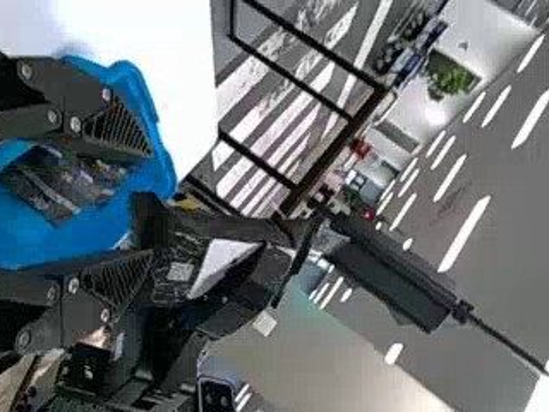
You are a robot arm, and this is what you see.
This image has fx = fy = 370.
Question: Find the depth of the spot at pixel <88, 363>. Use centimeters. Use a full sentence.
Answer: In camera coordinates, the spot at pixel <88, 363> has a depth of 29.0 cm.

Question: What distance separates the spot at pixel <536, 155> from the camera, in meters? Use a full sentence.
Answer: From the viewpoint of this photo, the spot at pixel <536, 155> is 4.693 m away.

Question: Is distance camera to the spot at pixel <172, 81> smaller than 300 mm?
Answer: no

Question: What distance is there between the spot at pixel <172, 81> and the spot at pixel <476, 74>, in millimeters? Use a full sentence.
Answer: As the crow flies, the spot at pixel <172, 81> to the spot at pixel <476, 74> is 9882 mm.

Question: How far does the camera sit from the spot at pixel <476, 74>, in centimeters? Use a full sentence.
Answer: The distance between the lens and the spot at pixel <476, 74> is 866.1 cm.

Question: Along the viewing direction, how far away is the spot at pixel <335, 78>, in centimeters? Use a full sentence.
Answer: The distance between the lens and the spot at pixel <335, 78> is 511.7 cm.

